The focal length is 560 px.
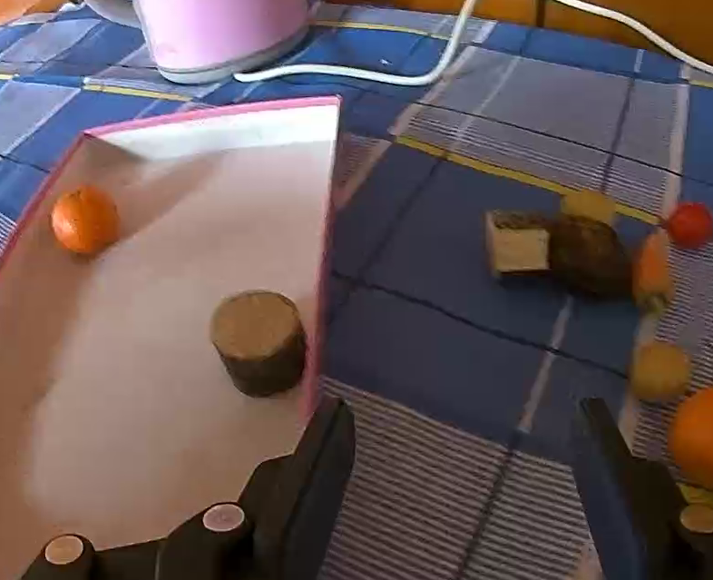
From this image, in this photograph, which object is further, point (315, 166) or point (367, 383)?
point (315, 166)

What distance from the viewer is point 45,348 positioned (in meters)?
0.256

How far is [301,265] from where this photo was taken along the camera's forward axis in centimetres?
26.9

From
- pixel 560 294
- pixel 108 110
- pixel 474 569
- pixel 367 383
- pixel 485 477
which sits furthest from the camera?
pixel 108 110

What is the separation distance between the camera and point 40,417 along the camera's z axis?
22.7 cm

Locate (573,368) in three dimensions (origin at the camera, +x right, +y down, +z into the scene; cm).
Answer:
(9.1, 3.4, 22.1)

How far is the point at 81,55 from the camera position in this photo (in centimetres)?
55.1

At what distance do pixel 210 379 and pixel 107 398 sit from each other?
0.051 meters

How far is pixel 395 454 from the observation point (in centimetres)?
20.5

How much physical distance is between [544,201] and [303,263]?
135 millimetres

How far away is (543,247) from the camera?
0.239m

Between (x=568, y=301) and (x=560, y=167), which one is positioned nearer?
(x=568, y=301)

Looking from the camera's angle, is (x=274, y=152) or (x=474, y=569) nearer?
(x=474, y=569)

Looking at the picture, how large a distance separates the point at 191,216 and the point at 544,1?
362 millimetres

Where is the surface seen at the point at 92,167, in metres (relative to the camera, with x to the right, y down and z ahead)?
(-0.186, -0.080, 0.350)

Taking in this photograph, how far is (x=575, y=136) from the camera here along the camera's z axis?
12.92 inches

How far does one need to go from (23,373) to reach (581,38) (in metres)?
0.467

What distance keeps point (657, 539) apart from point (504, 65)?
0.400m

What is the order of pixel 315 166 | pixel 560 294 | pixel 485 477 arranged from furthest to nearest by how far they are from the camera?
pixel 315 166, pixel 560 294, pixel 485 477

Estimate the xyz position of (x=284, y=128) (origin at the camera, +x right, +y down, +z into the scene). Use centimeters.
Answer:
(-4.7, -9.8, 33.3)

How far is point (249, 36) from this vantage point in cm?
40.9

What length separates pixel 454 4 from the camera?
48.1 cm

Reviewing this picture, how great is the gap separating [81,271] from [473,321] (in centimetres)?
21.5
